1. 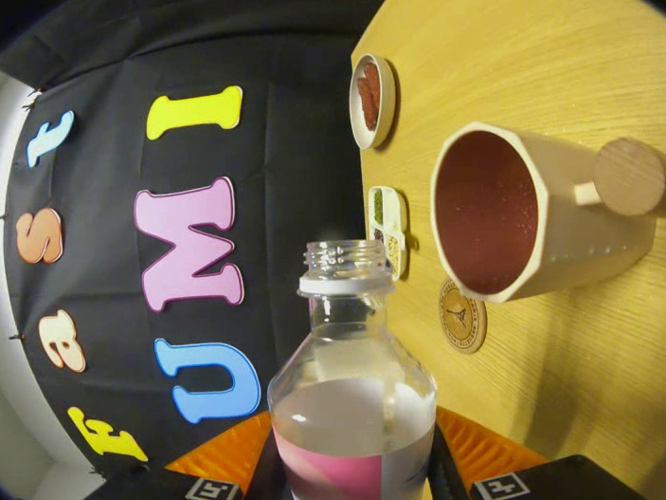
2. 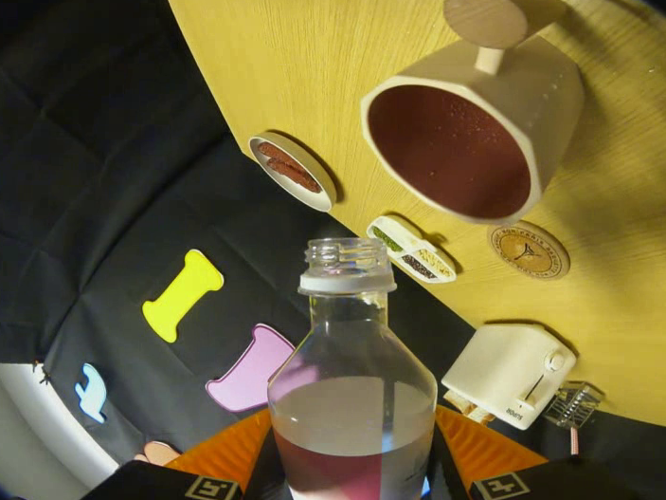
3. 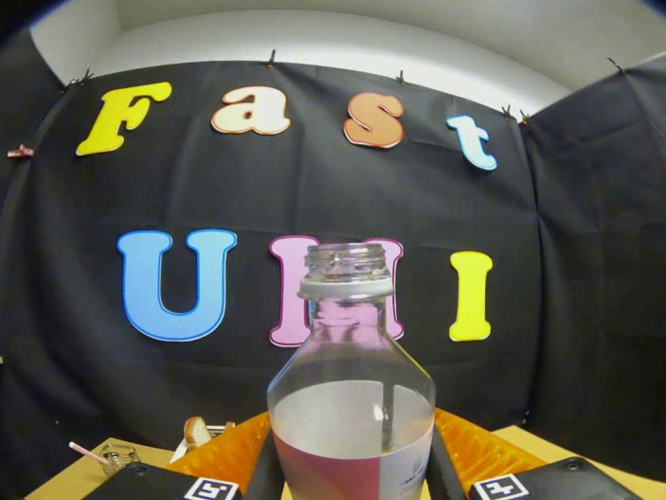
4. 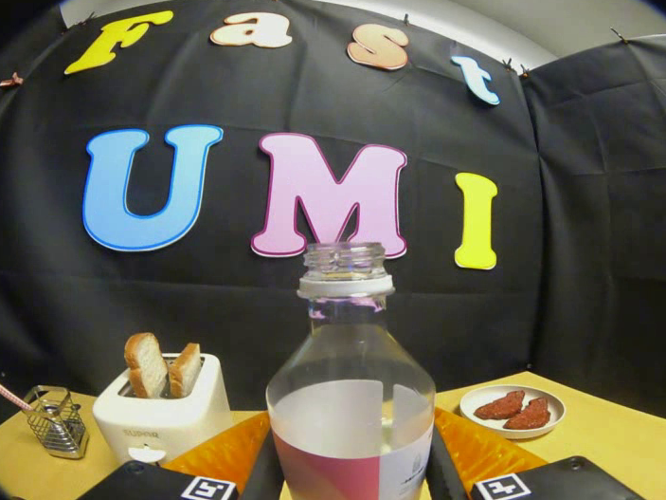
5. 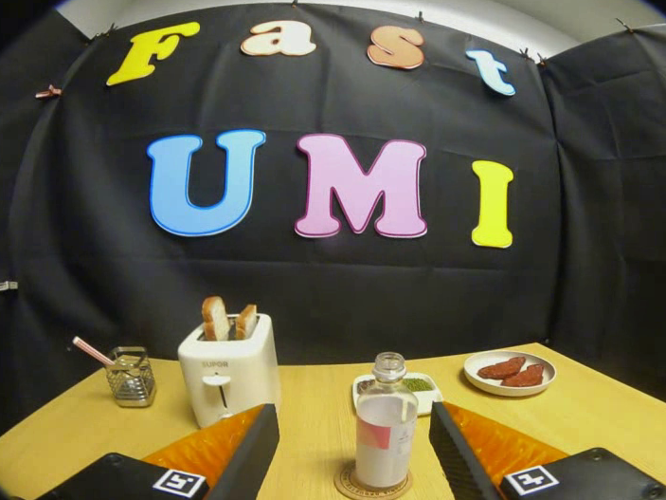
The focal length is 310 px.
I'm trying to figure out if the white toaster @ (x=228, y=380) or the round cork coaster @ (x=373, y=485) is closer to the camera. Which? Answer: the round cork coaster
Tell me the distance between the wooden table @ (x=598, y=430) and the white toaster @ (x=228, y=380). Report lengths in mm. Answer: about 559mm
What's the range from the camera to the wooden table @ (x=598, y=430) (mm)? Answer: about 261mm
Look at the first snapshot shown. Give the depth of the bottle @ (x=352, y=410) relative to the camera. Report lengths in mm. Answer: about 84mm
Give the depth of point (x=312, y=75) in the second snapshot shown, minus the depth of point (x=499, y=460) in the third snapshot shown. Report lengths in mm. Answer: 212mm
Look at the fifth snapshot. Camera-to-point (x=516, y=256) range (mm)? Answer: about 871mm
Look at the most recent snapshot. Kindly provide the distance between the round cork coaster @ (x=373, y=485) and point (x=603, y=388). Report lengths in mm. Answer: about 536mm
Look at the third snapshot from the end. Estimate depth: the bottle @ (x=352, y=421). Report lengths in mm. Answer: about 82mm
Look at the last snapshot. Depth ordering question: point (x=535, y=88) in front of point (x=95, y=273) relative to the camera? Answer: no
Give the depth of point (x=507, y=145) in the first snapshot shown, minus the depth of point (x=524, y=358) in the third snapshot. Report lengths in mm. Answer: -753mm
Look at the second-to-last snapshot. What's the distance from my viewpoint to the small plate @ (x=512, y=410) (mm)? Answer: about 409mm
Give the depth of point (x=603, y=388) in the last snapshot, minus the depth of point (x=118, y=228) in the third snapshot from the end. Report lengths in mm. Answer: -255mm
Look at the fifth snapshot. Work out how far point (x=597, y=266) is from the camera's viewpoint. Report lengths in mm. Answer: about 796mm
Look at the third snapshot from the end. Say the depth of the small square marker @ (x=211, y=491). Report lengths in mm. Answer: about 56mm
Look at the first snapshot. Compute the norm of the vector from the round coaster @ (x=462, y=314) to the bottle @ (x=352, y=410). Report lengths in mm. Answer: about 258mm
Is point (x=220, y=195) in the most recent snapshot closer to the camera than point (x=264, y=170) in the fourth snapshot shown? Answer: no
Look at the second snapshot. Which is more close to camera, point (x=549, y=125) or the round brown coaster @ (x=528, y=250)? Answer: point (x=549, y=125)
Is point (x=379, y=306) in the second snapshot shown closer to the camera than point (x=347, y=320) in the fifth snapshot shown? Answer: yes
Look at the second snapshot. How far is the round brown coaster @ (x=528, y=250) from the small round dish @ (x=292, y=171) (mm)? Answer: about 439mm
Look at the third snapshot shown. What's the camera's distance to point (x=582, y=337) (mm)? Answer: about 775mm
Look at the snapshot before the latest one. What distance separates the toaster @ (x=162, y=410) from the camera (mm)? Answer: about 198mm
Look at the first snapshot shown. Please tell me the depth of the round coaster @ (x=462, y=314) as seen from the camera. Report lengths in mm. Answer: about 304mm
